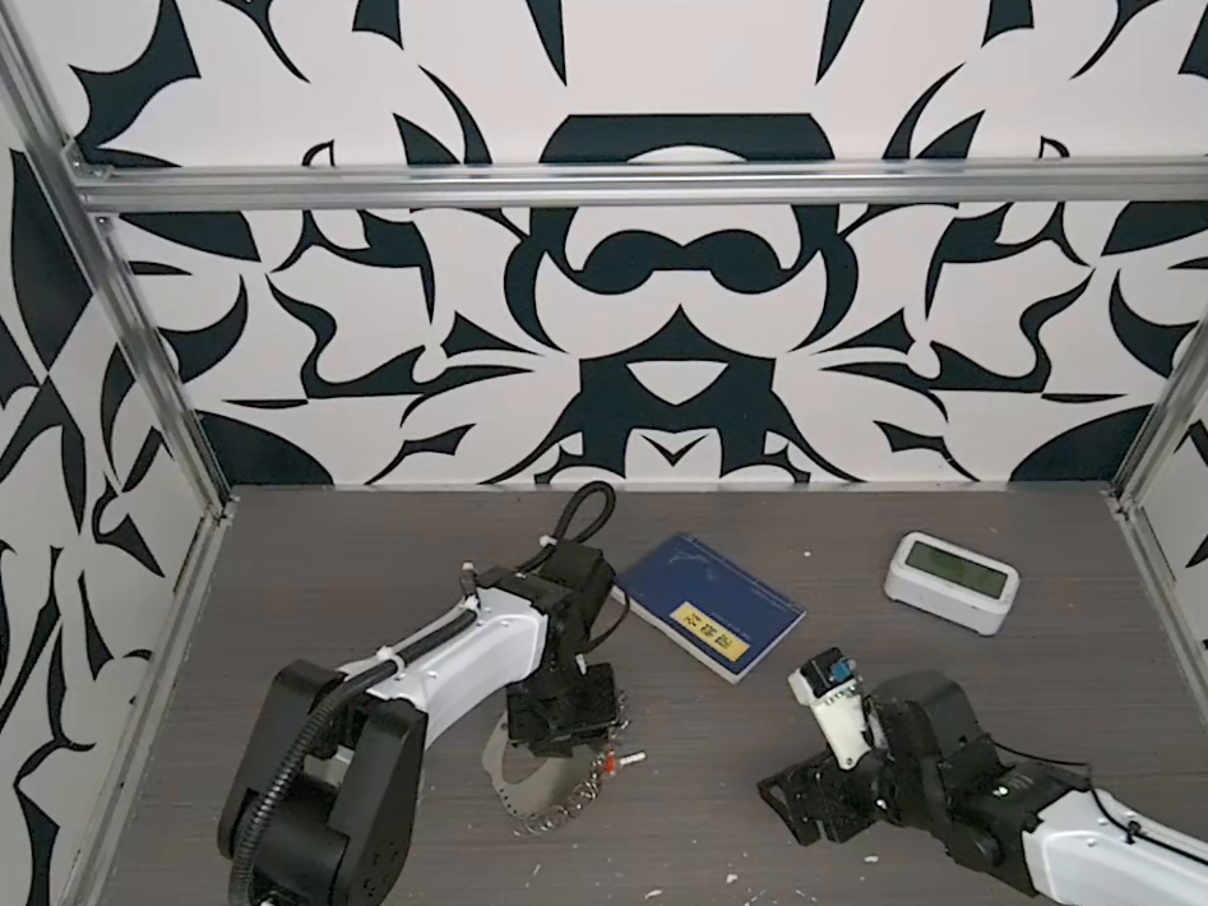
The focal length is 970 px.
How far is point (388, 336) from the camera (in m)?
1.103
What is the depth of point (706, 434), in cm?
121.5
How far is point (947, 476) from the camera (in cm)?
126.5
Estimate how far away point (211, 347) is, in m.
1.100
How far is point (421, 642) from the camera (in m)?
0.610
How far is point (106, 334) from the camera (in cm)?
104.5
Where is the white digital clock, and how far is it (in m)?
(976, 591), 1.070 m
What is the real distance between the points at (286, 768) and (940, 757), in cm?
43.9
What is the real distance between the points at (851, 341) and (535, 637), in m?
0.613
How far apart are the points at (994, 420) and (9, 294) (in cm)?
106.6
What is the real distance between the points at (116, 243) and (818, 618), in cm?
84.8
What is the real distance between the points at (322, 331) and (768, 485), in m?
0.575
